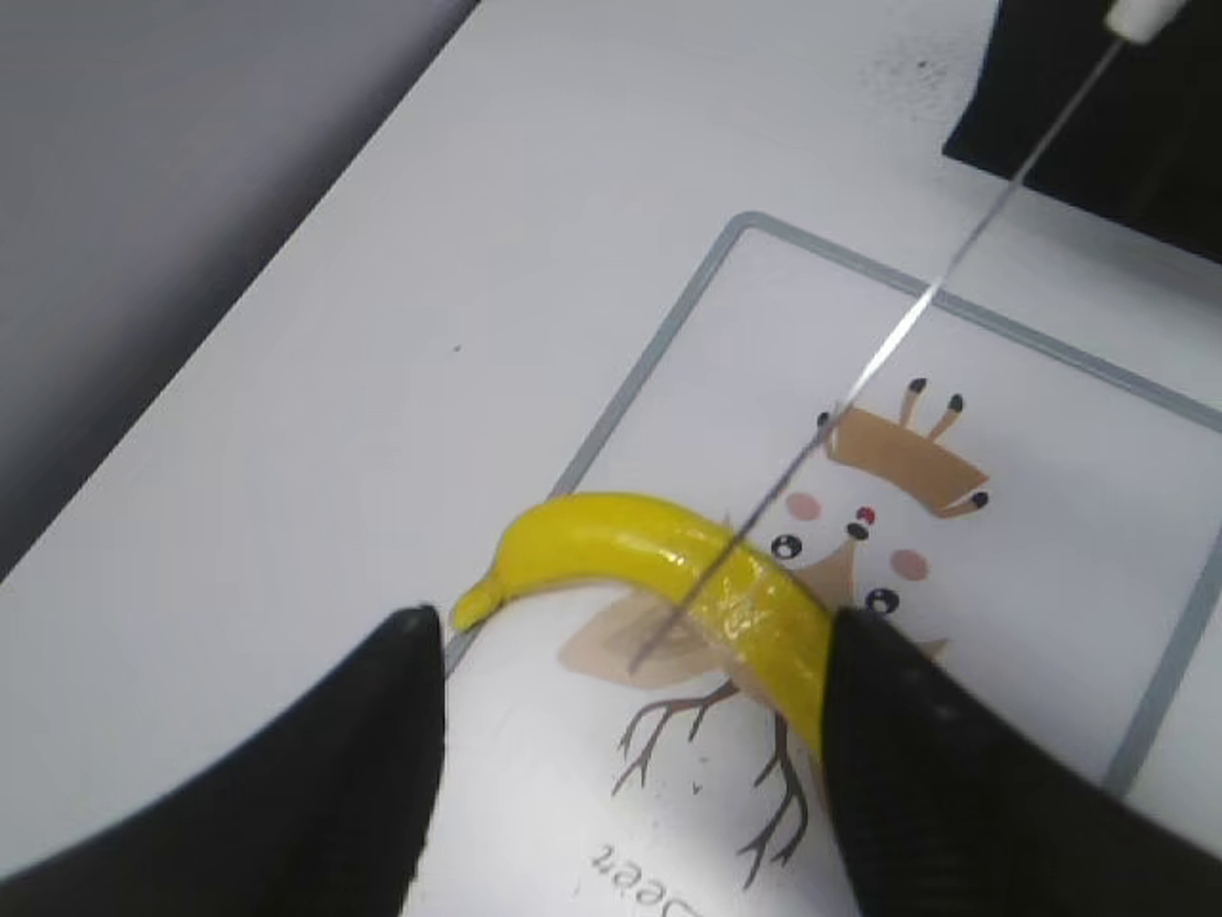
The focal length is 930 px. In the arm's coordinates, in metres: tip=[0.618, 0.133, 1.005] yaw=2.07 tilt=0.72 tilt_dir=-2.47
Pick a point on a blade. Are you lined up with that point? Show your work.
Blade: at (842, 411)
Going straight down, the gripper lands at: (712, 739)
Gap right in the image ≈ 0.051 m
Gap up in the image ≈ 0.117 m
Image right, in the arm's axes = (cos(yaw), sin(yaw)) = (cos(2.07), sin(2.07)) = (-0.479, 0.878)
Image up, in the arm's axes = (-sin(yaw), cos(yaw)) = (-0.878, -0.479)
Move = gap right × image right + gap up × image up = 0.051 × (-0.479, 0.878) + 0.117 × (-0.878, -0.479) = (-0.127, -0.011) m
Goal = tip + move = (0.618, 0.133) + (-0.127, -0.011) = (0.491, 0.122) m
Length of the move = √((-0.127)² + (-0.011)²) = 0.127 m
Lined up (within 0.02 m)? 0.127 ≥ 0.02, so no
